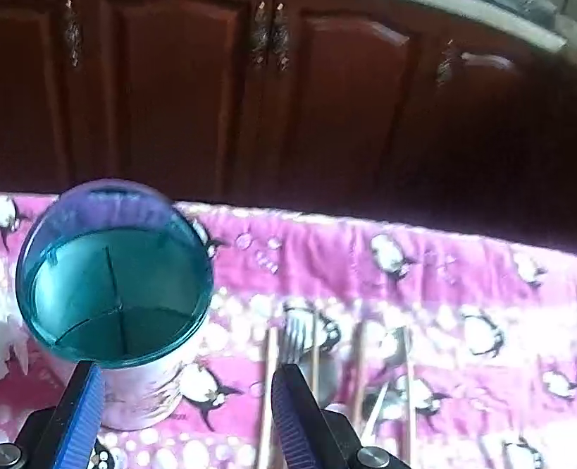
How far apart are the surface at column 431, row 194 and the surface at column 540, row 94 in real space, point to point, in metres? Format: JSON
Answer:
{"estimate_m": 0.439}
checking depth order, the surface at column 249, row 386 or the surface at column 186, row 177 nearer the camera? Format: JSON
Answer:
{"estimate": "surface at column 249, row 386"}
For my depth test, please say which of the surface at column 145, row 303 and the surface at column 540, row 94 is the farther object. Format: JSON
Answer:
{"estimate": "surface at column 540, row 94"}
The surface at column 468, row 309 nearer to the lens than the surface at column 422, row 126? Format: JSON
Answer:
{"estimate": true}
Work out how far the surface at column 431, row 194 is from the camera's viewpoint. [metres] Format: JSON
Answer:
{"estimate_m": 1.179}
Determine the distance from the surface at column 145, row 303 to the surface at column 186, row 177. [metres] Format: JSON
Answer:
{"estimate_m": 0.784}
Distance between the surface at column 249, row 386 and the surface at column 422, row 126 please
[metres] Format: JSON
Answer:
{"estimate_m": 0.868}
